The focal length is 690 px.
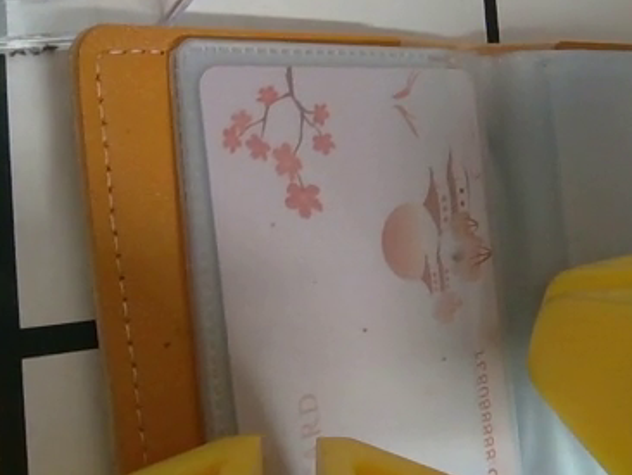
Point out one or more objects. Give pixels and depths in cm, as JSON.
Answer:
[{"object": "credit card", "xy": [370, 251], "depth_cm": 10.7}, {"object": "card holder", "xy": [123, 251], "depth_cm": 8.9}]

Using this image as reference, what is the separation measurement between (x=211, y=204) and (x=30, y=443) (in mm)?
39

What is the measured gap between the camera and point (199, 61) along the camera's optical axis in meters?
0.093

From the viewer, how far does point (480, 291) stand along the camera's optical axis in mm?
120

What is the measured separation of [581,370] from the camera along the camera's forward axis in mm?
103

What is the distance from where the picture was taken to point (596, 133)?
0.138 metres

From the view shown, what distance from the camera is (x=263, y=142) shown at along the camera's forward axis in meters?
0.097

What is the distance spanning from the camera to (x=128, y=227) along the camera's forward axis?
8.9 cm

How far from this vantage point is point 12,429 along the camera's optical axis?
3.40 inches

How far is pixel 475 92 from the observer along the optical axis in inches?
4.79

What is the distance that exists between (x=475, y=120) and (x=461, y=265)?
2.6cm

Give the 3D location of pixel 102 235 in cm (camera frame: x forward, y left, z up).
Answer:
(8.8, 2.8, 0.0)

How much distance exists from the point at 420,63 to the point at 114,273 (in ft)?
0.202

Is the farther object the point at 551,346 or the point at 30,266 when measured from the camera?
the point at 551,346

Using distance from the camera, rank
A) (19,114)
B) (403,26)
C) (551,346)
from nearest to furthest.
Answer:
1. (19,114)
2. (551,346)
3. (403,26)

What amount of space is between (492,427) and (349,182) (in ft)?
0.167

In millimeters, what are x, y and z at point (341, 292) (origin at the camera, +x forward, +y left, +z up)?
(104, -4, -8)

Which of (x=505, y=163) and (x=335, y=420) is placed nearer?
(x=335, y=420)
